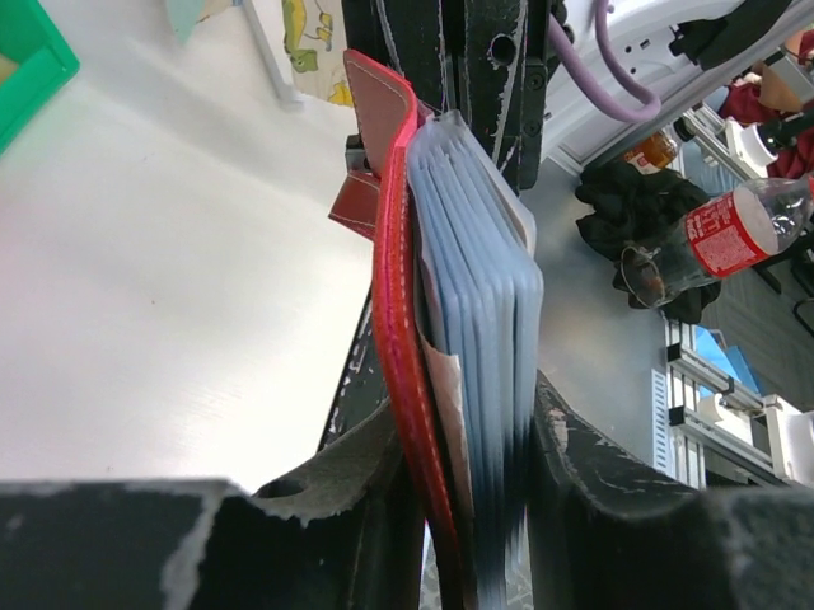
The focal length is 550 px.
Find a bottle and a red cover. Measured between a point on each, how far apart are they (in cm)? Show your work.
Bottle: at (745, 225), depth: about 70.7 cm
Red cover: at (368, 81), depth: about 17.7 cm
Gap in the image plane: about 37.8 cm
Depth gap = 70.7 - 17.7 = 53.0 cm
Straight-line distance = sqrt(gap in the image plane^2 + depth gap^2) = sqrt(37.8^2 + 53.0^2) = 65.1 cm
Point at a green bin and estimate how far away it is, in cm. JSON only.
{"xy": [19, 98], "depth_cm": 40.9}
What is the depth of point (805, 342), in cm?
370.1
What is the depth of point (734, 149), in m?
1.400
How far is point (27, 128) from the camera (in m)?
0.437
